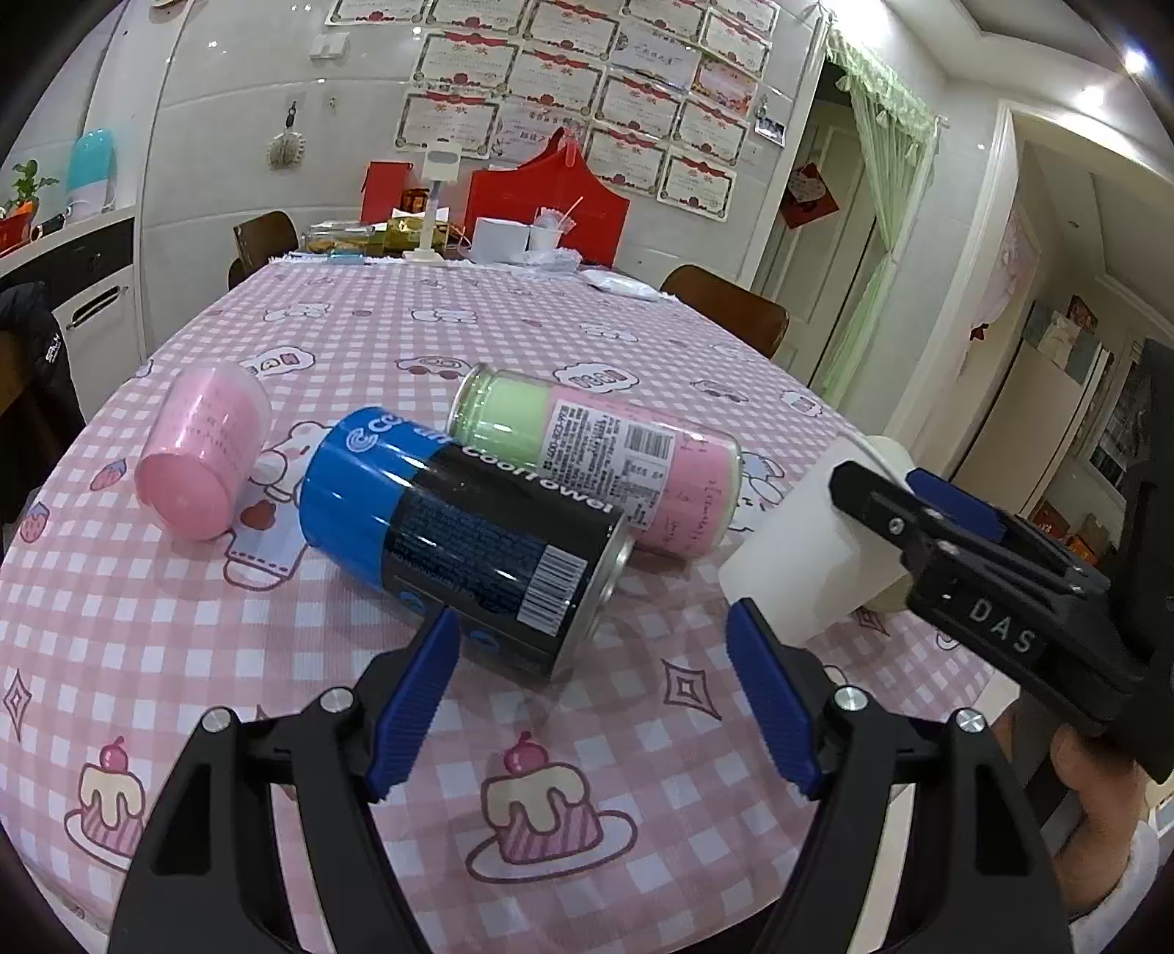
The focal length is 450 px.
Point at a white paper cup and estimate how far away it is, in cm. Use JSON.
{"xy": [813, 564], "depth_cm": 15.9}
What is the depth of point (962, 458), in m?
2.592
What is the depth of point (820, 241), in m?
1.867
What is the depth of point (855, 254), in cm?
176.9
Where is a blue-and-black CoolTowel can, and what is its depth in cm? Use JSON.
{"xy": [425, 518], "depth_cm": 13.1}
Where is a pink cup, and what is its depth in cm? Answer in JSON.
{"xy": [210, 432], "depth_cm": 14.1}
